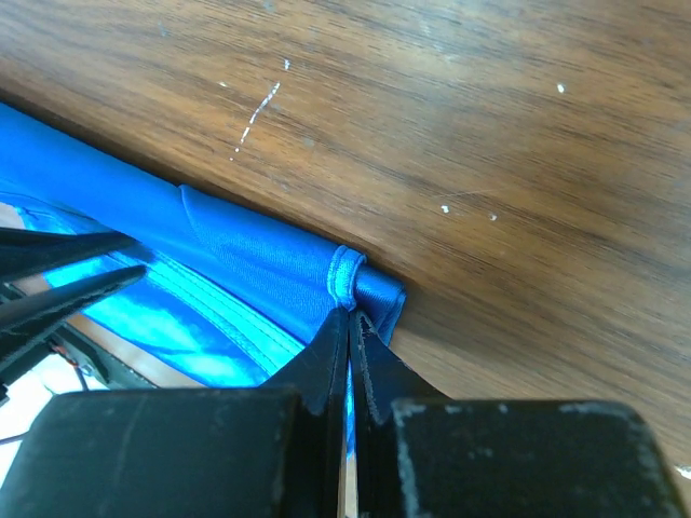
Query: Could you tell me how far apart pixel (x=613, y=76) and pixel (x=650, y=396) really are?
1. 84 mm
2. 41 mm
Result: 1
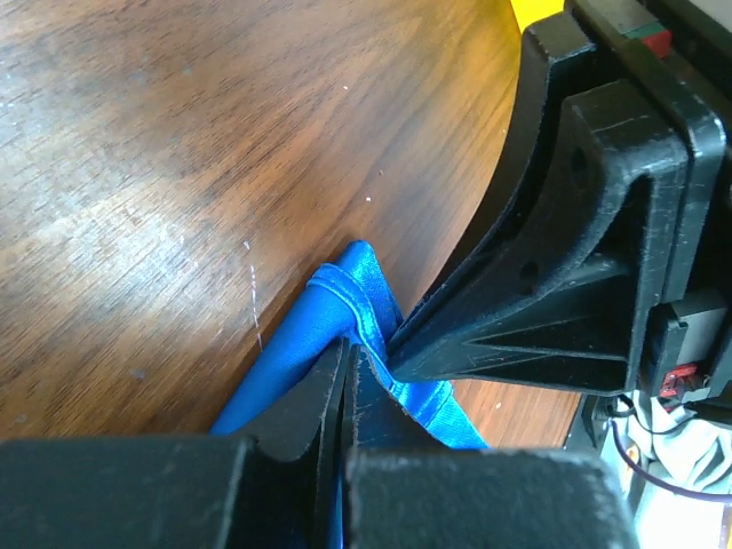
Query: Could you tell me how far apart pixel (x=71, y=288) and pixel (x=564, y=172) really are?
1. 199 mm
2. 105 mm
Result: 2
